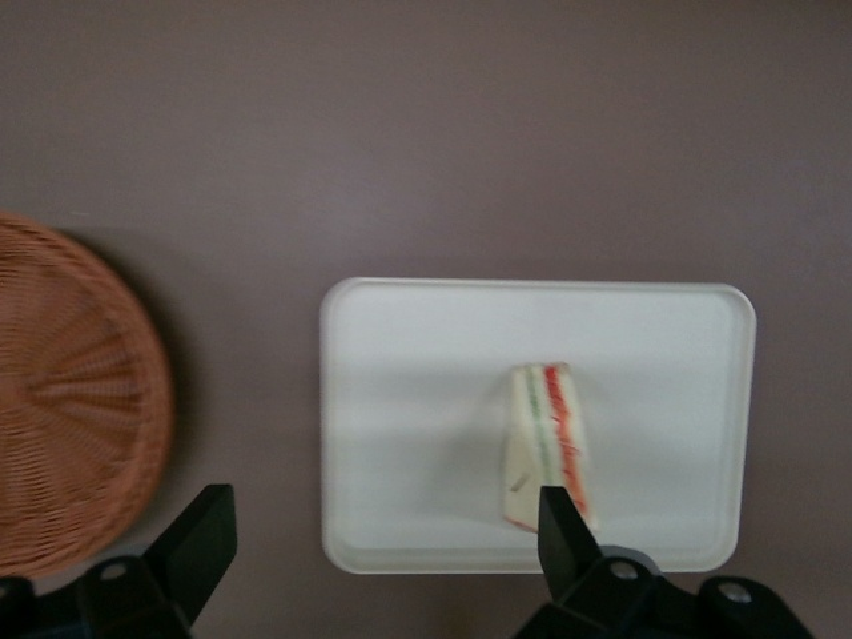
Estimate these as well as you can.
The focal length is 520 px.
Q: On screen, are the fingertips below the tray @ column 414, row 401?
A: Yes.
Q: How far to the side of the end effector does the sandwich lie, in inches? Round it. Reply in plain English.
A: That's 4 inches right.
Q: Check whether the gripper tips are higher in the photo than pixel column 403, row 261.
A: No.
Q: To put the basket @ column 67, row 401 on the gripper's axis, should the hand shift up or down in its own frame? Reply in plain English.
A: Move the gripper down.
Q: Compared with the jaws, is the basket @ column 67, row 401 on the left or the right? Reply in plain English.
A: Confirmed: left.
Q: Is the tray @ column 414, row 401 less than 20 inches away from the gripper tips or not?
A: Yes.
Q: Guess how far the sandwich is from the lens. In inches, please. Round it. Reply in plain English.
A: I'd estimate 16 inches.
